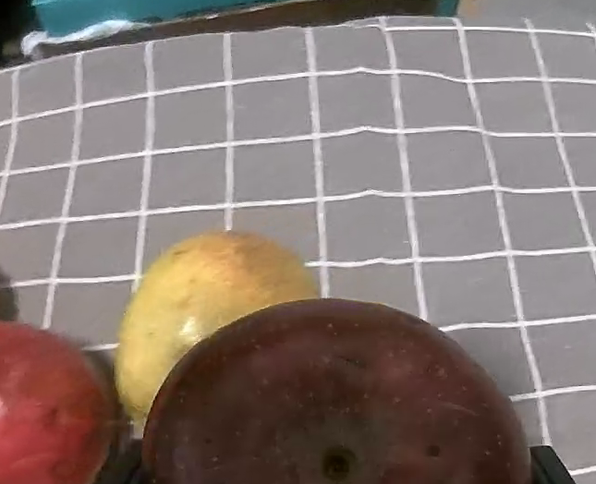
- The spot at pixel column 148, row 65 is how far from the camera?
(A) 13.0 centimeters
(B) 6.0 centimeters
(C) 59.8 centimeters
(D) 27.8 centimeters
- (D) 27.8 centimeters
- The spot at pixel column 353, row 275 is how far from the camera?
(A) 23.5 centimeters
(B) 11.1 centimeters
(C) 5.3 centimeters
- (A) 23.5 centimeters
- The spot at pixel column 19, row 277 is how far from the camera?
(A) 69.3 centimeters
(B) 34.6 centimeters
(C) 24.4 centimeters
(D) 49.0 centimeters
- (C) 24.4 centimeters
